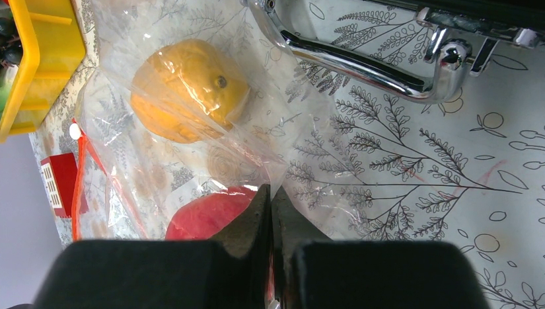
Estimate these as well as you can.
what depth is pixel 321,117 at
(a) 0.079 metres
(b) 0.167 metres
(b) 0.167 metres

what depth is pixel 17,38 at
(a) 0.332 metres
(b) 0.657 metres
(a) 0.332 metres

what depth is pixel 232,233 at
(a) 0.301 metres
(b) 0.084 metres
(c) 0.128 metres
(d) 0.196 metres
(b) 0.084 metres

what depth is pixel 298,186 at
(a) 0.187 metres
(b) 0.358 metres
(a) 0.187 metres

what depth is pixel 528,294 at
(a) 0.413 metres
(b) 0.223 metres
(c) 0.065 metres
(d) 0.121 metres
(d) 0.121 metres

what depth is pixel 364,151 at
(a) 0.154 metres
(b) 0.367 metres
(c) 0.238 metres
(a) 0.154 metres

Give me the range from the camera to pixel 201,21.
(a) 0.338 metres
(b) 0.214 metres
(b) 0.214 metres

